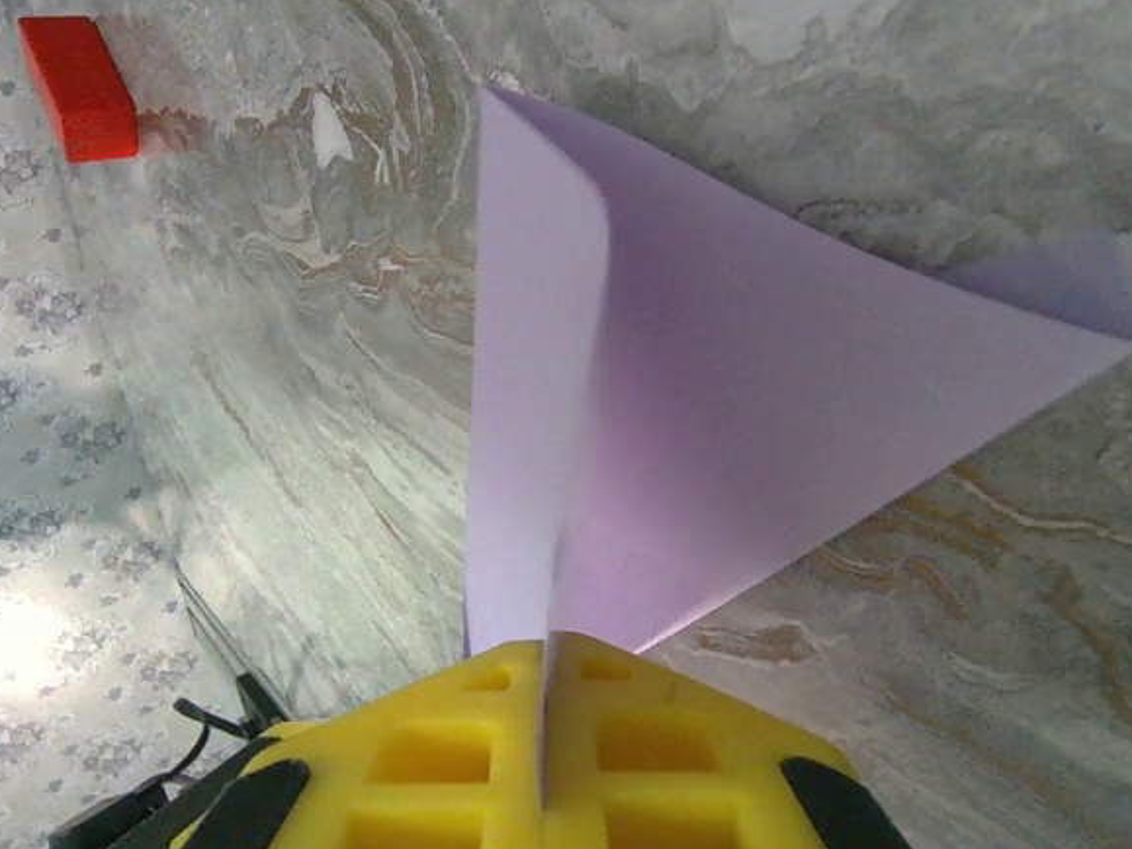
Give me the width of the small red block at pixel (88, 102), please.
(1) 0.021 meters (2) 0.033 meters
(2)
